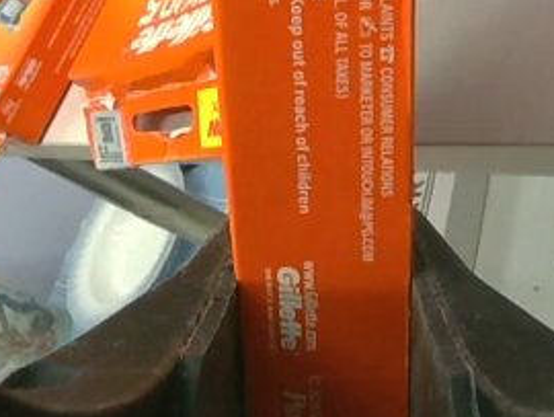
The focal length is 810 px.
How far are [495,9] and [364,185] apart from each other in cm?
10.2

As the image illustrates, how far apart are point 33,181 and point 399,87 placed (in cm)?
105.4

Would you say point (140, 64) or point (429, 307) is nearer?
point (429, 307)

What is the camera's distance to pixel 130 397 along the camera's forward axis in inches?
2.50

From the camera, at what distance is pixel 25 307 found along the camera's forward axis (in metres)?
0.979

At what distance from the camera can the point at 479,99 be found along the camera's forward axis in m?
0.174

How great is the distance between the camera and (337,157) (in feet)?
0.317

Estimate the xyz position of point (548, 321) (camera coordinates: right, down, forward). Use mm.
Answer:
(157, 65, 463)

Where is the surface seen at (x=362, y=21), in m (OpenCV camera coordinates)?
(0.010, -0.021, 0.089)

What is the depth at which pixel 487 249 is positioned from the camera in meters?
0.515

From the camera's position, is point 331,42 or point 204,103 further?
point 204,103

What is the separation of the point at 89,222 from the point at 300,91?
3.096ft

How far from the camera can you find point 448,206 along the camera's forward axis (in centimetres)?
51.0

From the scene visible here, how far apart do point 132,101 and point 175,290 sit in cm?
17.3

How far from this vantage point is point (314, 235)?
3.99 inches

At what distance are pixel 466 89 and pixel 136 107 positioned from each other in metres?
0.125

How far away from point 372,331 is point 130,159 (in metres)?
0.183

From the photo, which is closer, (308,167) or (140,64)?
(308,167)

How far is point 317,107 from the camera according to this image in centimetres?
9.4

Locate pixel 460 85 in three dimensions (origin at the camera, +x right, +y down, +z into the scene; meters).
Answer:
(0.042, -0.028, 0.180)

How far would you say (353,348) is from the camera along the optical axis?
10.9cm
